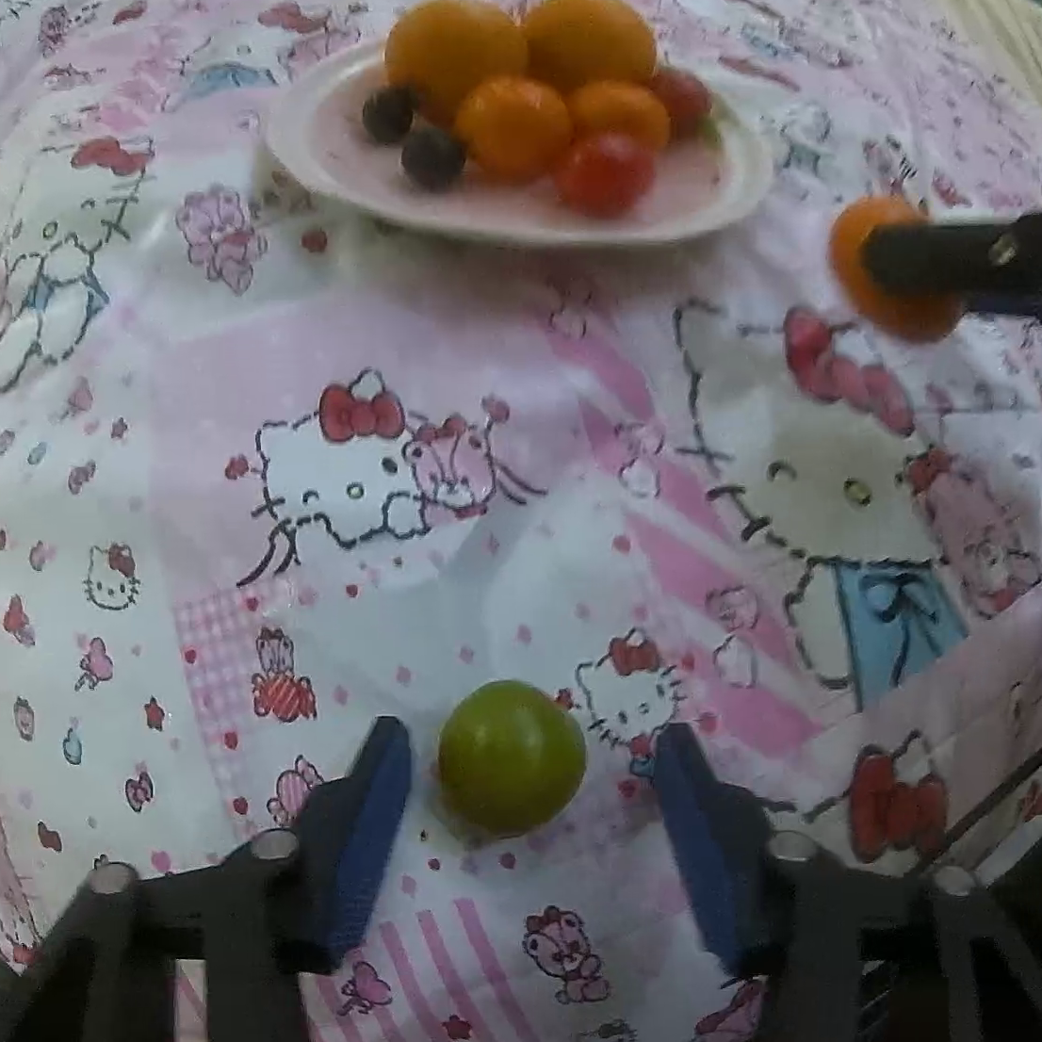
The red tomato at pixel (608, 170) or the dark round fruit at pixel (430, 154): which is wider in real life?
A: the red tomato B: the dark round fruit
A
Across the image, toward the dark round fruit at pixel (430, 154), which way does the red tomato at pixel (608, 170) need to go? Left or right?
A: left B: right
A
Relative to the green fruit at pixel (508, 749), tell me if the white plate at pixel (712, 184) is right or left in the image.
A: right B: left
A
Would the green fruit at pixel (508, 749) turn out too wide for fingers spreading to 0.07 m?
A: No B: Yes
A
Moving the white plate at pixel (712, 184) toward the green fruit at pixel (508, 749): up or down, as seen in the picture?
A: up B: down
B
